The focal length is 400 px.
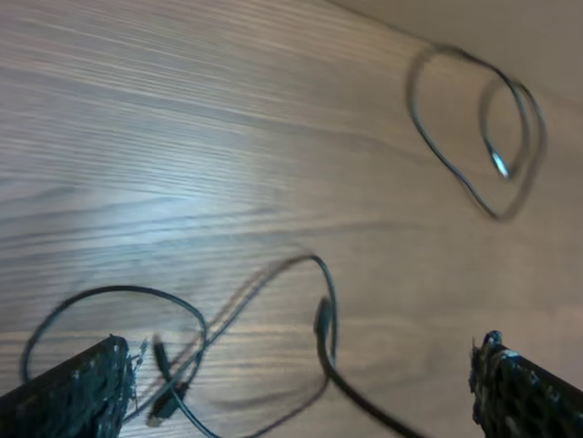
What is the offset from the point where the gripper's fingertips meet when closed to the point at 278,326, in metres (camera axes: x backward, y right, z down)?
(-0.317, -0.016, 0.078)

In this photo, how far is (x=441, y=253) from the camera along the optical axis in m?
0.524

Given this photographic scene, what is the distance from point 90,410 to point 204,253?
1.004 feet

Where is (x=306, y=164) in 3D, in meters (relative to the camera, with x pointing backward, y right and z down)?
(-0.441, 0.017, -0.060)

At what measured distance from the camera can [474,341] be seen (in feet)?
1.770

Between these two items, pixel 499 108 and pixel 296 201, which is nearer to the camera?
pixel 296 201

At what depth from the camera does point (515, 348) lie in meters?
0.579

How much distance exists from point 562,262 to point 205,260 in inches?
23.98

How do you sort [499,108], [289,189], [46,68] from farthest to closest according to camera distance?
[499,108] > [289,189] > [46,68]

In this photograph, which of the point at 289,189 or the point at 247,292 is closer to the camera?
the point at 247,292

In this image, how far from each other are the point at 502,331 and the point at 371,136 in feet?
1.159

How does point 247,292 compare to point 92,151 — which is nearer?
point 92,151

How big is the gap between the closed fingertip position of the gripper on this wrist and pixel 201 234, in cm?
30.3

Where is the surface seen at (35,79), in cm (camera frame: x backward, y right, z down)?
(-33.2, -21.1, -11.5)

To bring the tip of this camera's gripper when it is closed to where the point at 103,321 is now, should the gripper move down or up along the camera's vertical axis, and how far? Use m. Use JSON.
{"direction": "down", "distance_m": 0.054}

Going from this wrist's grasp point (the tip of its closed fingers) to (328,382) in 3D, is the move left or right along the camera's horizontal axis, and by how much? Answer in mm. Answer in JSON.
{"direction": "right", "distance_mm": 38}

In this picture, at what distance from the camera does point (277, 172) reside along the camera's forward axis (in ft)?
1.391

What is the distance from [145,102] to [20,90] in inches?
3.75

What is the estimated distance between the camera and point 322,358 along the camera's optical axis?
1.419 feet

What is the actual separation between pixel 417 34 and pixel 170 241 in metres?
0.425

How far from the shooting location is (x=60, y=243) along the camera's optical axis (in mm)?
332

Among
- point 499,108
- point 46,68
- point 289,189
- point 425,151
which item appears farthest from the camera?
point 499,108

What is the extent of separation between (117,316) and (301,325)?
18.2 centimetres

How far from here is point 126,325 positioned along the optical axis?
35.0 centimetres

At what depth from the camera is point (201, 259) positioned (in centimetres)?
38.2

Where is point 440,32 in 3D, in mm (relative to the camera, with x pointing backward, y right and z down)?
(-522, 201, -252)

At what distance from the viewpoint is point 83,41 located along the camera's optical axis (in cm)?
35.1
